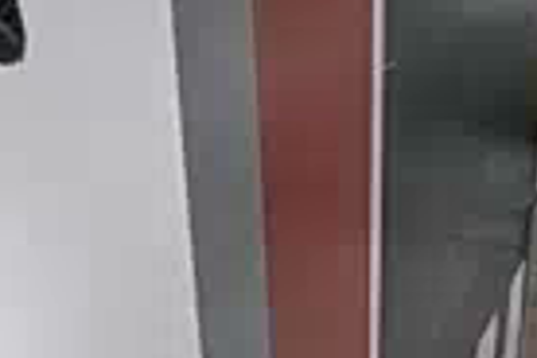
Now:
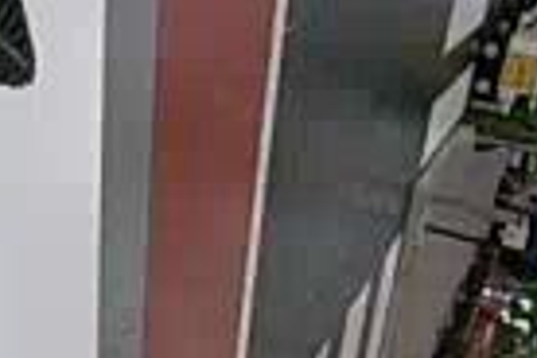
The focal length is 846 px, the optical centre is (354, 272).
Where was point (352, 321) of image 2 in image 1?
[483, 353]
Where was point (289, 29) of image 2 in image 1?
[388, 65]
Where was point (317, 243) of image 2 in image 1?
[438, 278]
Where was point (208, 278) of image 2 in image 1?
[331, 322]
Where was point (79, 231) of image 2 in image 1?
[167, 255]
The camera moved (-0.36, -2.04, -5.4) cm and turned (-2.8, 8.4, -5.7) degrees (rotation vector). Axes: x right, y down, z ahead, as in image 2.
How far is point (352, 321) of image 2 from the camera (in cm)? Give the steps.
In image 1: (483, 353)
Lens distortion: small
Without the rotation = (483, 353) rotated by (2.8, -8.4, 5.7) degrees = (351, 317)
Disparity in y = 317 - 321 = -4 px, too small to triangulate
Depth by eye: about 587.0 cm
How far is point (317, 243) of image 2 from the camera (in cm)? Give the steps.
In image 1: (438, 278)
Lens distortion: small
Without the rotation = (438, 278) rotated by (2.8, -8.4, 5.7) degrees = (315, 239)
Disparity in y = 239 - 243 = -4 px, too small to triangulate
Depth by eye: about 438.2 cm
